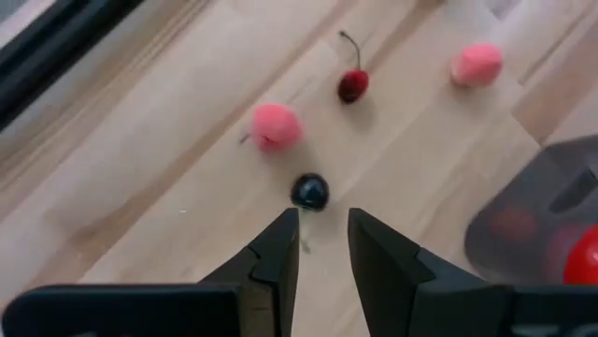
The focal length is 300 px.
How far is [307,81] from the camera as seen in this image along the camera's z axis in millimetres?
208

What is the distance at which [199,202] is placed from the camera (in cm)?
19.7

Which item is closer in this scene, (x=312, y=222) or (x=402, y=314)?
(x=402, y=314)

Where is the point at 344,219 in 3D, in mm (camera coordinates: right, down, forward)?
(30, 33, 212)

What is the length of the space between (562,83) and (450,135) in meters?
0.107

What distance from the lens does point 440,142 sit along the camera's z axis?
0.223 metres

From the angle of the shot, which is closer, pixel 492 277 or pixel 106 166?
pixel 106 166

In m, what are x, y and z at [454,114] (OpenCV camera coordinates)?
(0.115, -0.042, 0.225)

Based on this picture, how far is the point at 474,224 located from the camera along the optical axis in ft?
0.741

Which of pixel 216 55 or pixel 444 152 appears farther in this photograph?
pixel 444 152

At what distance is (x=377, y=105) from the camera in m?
0.215

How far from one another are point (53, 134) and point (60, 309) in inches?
7.82

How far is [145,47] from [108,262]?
139mm

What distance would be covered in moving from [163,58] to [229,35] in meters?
0.045

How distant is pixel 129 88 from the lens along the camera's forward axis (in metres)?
0.191

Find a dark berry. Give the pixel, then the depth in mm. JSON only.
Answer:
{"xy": [310, 191], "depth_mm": 190}

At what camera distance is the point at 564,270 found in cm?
20.6

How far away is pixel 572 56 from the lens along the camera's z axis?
0.788ft
